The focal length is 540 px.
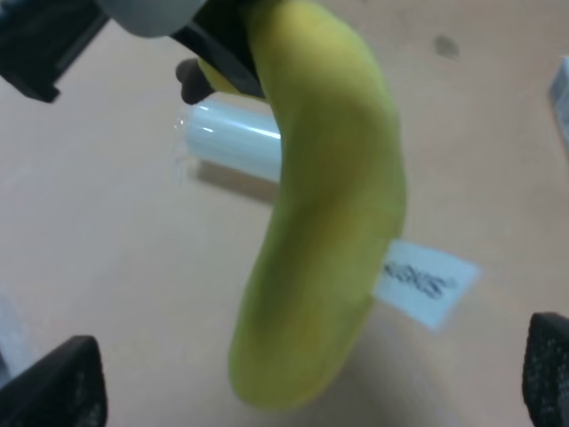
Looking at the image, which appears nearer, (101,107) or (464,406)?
(464,406)

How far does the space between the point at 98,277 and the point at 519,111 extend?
368 mm

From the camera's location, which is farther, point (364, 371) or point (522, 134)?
point (522, 134)

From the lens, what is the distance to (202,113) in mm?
421

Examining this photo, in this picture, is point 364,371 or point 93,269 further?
point 93,269

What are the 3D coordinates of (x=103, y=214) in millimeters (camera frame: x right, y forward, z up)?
(-152, 452, -1)

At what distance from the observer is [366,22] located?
515 mm

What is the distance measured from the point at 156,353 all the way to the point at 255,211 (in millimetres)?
131

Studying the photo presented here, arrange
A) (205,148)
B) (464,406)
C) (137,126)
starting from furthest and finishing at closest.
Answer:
(137,126) > (205,148) > (464,406)

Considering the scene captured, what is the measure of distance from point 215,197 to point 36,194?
153mm

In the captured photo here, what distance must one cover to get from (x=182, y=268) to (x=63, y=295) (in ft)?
0.302

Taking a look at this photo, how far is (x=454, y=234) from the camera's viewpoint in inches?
16.27

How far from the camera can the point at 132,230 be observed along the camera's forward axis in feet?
1.463

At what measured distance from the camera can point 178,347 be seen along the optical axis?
1.298 ft

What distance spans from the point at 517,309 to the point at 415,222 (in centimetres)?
9.4

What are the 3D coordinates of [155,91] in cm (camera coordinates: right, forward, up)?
(-12.1, 50.2, 11.3)

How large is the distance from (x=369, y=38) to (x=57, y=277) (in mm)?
342

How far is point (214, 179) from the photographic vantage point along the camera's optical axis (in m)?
0.456

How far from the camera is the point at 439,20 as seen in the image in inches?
19.91

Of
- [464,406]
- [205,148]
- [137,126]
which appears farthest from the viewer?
[137,126]

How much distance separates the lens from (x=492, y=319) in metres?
0.383

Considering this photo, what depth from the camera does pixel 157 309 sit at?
41.4 cm

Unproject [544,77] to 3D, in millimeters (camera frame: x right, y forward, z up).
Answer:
(220, 467, 116)
